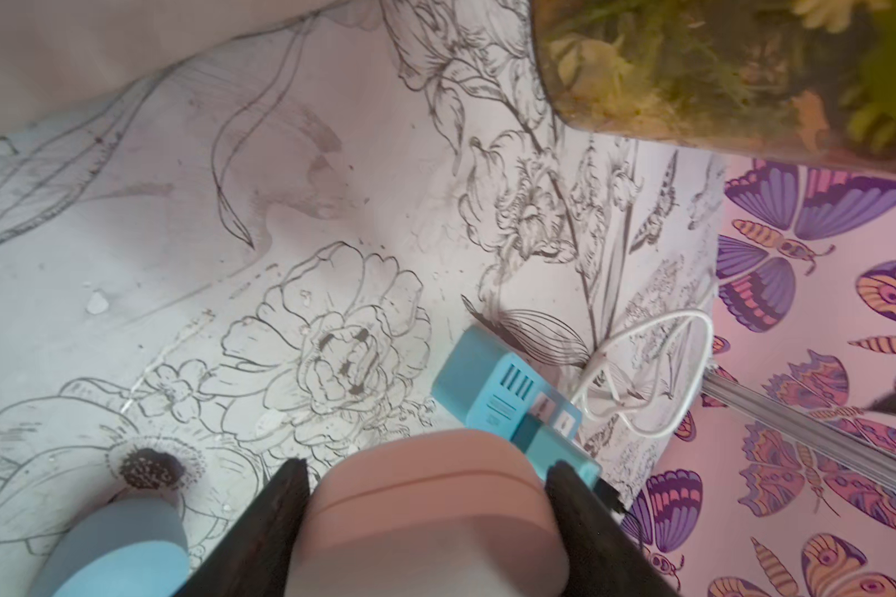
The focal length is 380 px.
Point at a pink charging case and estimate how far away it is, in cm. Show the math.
Position in the image: (428, 528)
Edges: (303, 520), (554, 518)
Apparent size = √((554 - 303)² + (520 - 518)²) = 251 px
True size ≈ 5.0 cm
Distance from the camera = focal length × true size / apparent size = 380 × 5.0 / 251 = 7.6 cm
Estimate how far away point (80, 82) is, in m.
0.10
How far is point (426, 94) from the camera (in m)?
0.16
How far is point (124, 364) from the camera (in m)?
0.12
